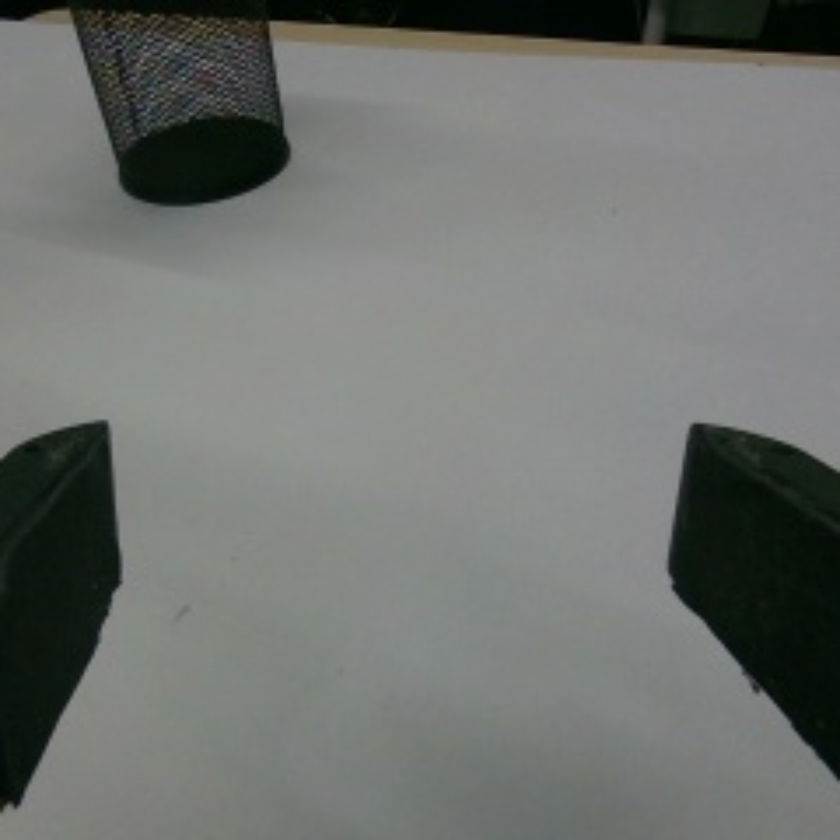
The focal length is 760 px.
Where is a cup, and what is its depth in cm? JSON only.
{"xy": [176, 54], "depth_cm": 29.7}
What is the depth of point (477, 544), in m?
0.192
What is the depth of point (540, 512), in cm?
19.7
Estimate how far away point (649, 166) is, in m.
0.322
